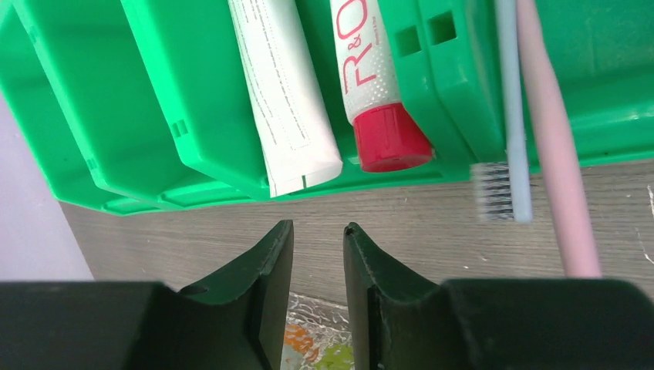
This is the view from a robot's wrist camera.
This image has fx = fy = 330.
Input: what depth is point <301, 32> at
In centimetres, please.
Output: 15.7 cm.
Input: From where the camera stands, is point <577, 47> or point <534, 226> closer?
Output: Point <577, 47>.
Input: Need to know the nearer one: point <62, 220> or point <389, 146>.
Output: Point <389, 146>.
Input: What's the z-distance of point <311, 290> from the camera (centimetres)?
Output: 27.1 cm.
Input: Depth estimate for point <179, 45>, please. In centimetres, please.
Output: 15.1 cm.
